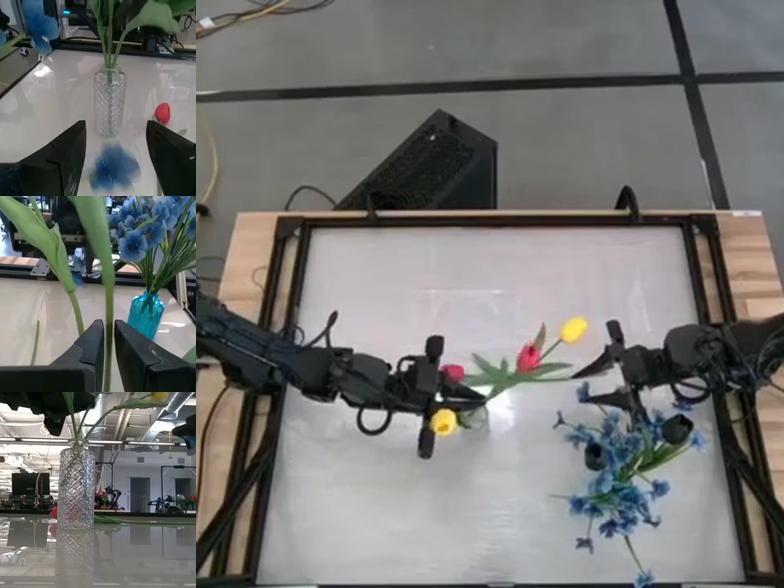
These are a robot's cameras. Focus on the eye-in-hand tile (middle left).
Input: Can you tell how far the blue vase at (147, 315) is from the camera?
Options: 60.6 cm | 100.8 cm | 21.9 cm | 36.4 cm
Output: 36.4 cm
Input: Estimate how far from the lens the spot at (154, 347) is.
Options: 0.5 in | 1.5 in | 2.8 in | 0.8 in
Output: 2.8 in
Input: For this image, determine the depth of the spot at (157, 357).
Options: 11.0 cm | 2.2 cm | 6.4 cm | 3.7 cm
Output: 6.4 cm
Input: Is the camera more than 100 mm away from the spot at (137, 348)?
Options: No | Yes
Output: No
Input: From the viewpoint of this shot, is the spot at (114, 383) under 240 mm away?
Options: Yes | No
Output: No
